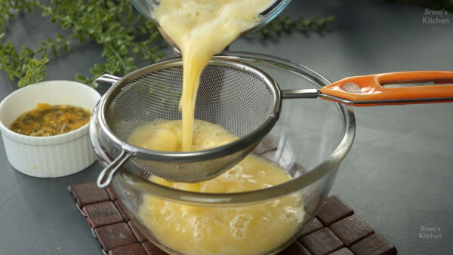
direct distance the fine mesh strainer at x=161, y=100–the point at x=132, y=81	3.8 cm
range to the fine mesh strainer at x=161, y=100	70.8 cm
lens-to-point at x=179, y=212 distance	61.4 cm
